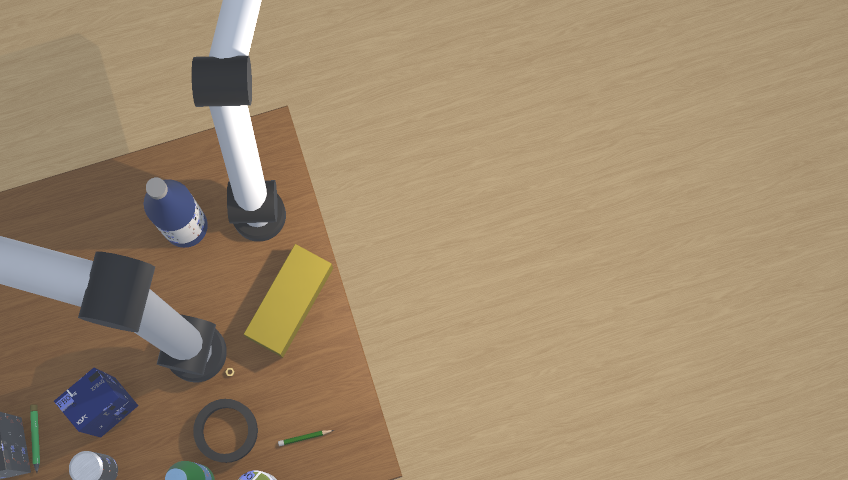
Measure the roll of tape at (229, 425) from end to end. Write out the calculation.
True span: about 10.2 cm
Opposite edges: (203, 453), (247, 408)
Span in pixels = sqrt((247 - 203)^2 + (453 - 408)^2) = 63 px
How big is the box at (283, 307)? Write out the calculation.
True span: about 17.4 cm
Opposite edges: (262, 346), (314, 254)
Span in pixels = sqrt((314 - 262)^2 + (346 - 254)^2) = 106 px
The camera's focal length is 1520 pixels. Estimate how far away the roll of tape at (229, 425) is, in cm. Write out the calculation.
Distance from the camera = focal length * true span / span in pixels = 1520 * 10.2 / 63 = 246.1 cm
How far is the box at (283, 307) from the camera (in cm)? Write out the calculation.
Distance from the camera = focal length * true span / span in pixels = 1520 * 17.4 / 106 = 249.5 cm
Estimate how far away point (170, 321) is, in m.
2.097
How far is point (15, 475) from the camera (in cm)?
248.5
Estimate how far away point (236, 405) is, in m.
2.495
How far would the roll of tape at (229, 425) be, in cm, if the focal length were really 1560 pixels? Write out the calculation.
Distance from the camera = focal length * true span / span in pixels = 1560 * 10.2 / 63 = 252.6 cm
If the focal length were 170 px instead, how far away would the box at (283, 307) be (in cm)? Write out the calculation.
Distance from the camera = focal length * true span / span in pixels = 170 * 17.4 / 106 = 27.9 cm
